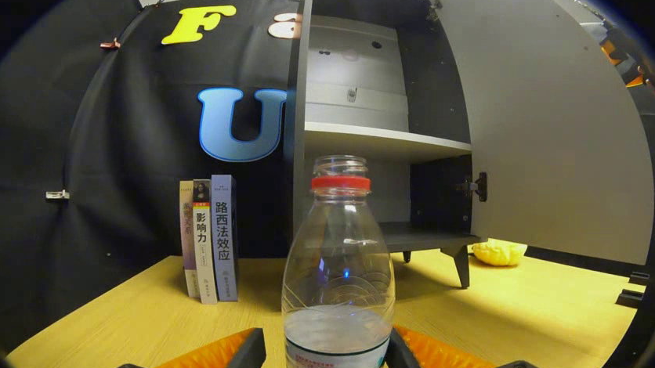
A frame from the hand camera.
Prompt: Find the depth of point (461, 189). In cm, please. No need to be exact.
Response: 49 centimetres

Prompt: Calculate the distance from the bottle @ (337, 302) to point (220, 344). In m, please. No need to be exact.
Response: 0.08 metres

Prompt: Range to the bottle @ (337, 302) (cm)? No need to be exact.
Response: 10 centimetres

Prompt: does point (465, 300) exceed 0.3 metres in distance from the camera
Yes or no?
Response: Yes

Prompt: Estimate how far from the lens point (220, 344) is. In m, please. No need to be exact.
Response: 0.10 metres

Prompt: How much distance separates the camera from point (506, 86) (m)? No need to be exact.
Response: 0.34 metres

